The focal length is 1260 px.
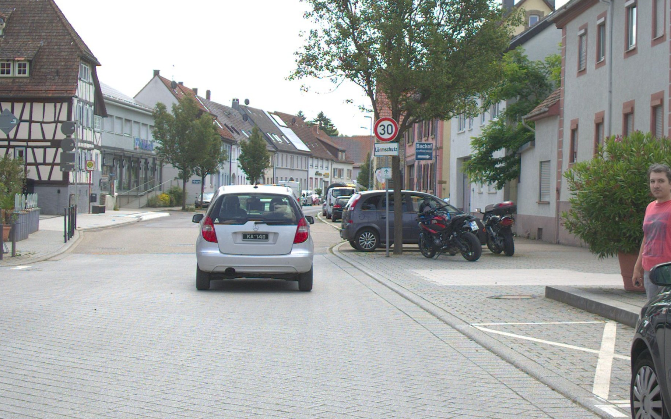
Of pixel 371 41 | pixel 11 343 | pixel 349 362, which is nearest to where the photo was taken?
pixel 349 362

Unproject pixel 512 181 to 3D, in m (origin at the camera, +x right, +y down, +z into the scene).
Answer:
(6.62, -1.04, 47.07)

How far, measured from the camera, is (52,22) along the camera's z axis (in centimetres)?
7211

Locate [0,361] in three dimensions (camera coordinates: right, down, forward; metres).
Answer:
(-2.86, 1.29, 10.76)

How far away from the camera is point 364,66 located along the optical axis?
3026cm

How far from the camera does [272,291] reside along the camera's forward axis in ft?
60.6

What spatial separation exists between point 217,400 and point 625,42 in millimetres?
26001

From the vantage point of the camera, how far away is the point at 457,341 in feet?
41.5

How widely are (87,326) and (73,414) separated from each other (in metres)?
5.18

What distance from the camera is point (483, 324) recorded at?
45.3 feet

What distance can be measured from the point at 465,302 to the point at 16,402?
8.51m

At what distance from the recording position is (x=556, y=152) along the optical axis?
4181cm

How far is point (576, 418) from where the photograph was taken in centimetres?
818

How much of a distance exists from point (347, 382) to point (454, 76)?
18921mm

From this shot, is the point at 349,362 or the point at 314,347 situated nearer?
the point at 349,362

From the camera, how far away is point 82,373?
33.4 feet

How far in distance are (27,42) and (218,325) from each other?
60819 mm

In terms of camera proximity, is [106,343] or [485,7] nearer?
[106,343]

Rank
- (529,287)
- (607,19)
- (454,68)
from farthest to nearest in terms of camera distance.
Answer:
(607,19) → (454,68) → (529,287)

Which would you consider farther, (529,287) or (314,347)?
(529,287)

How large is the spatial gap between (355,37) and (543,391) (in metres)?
21.6

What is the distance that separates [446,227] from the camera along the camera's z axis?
28.2m

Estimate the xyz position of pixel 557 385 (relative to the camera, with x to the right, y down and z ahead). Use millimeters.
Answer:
(1681, 1330, 9573)
